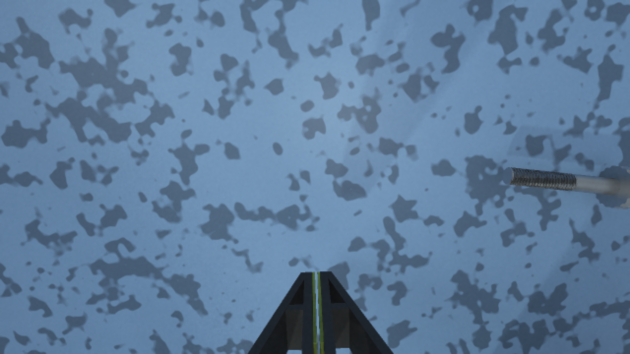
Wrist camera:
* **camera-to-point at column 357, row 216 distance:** 12.2 cm.
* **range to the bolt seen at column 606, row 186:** 11.0 cm.
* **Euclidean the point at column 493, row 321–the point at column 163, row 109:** 14.6 cm.
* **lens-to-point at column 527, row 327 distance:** 13.2 cm.
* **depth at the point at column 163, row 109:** 11.3 cm.
